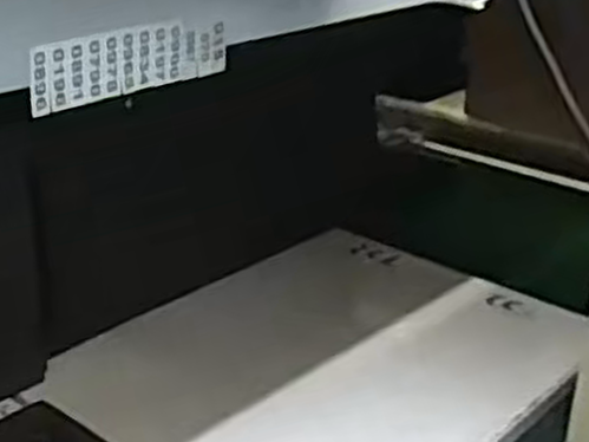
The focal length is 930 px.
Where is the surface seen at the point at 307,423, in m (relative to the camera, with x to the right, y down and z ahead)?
(0.004, 0.144, 0.706)

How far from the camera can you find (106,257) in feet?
2.520

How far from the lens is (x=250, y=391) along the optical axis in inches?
32.17

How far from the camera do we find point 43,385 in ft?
2.292

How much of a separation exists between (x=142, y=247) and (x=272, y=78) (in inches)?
10.24

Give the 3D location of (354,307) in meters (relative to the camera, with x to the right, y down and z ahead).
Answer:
(0.049, 0.079, 0.924)

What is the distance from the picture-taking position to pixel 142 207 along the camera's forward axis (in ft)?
2.662

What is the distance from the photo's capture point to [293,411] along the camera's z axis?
0.713 metres

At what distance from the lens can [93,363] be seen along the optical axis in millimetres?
733

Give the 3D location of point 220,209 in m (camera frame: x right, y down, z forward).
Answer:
(-0.076, -0.011, 0.929)

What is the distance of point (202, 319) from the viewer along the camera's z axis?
826 mm

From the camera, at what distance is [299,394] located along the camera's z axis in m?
0.730

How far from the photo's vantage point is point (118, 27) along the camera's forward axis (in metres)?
0.390
